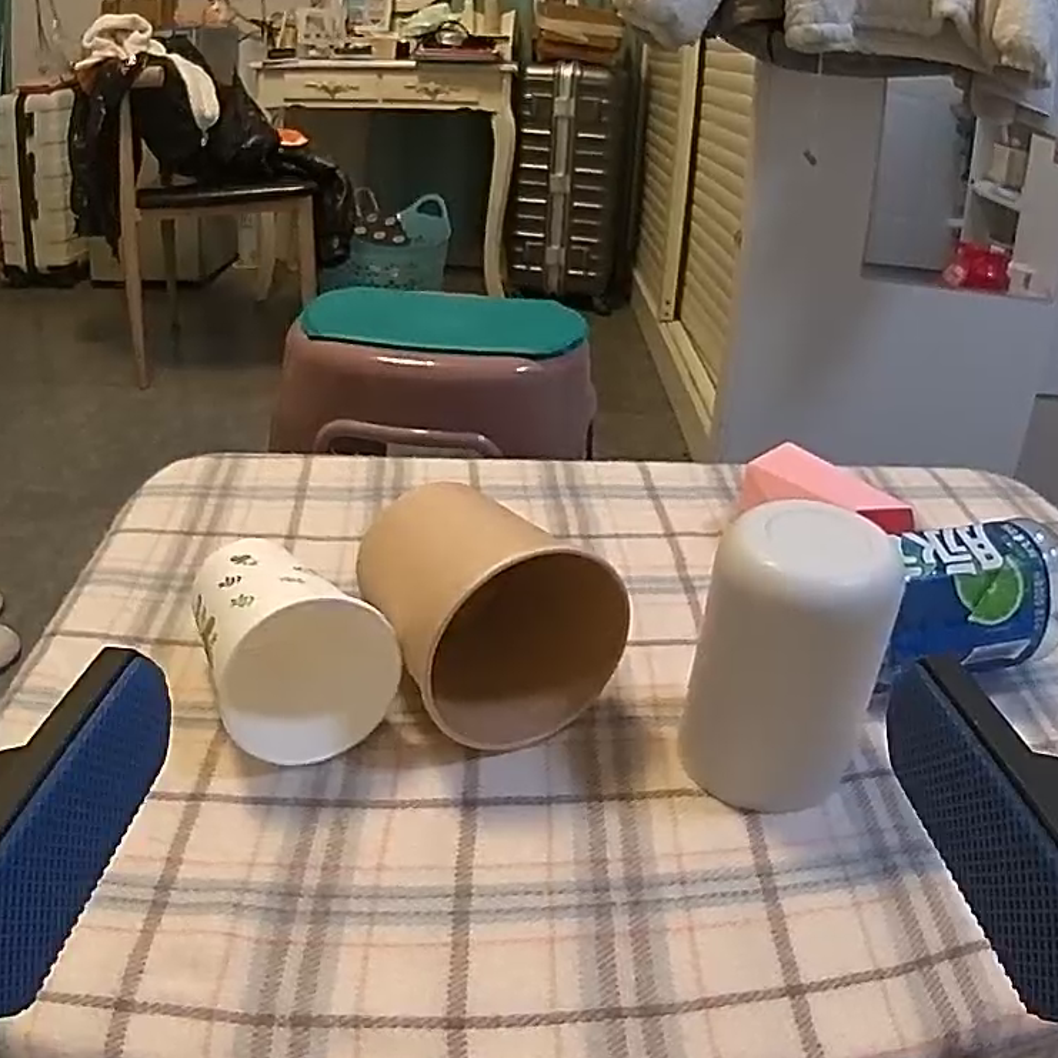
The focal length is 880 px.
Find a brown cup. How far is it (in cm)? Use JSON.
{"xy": [514, 627], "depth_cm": 37.7}
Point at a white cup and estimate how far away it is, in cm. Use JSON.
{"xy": [300, 653], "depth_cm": 30.0}
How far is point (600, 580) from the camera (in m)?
0.333
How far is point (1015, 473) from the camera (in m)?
1.523
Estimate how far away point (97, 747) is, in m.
0.087
